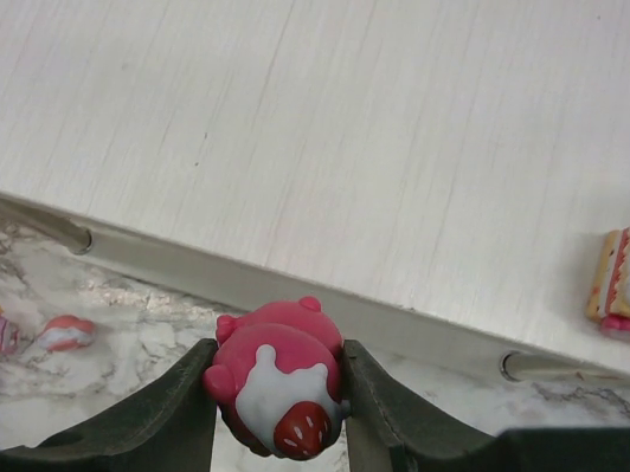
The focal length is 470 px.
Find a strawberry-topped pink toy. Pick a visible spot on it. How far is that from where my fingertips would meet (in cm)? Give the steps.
Where the fingertips would meet: at (281, 347), depth ≈ 14.9 cm
Strawberry-topped pink toy: at (271, 377), depth ≈ 11.3 cm
Forward = object depth − fingertip depth = 11.3 − 14.9 = -3.6 cm
Right of the fingertips ≈ -0.1 cm
Down from the fingertips ≈ 0.3 cm
Straight-line distance = √(forward² + right² + down²) = √((-3.6)² + (-0.1)² + 0.3²) = 3.6 cm
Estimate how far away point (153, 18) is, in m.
0.21
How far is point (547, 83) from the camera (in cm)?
19.8
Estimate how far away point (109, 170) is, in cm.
19.8
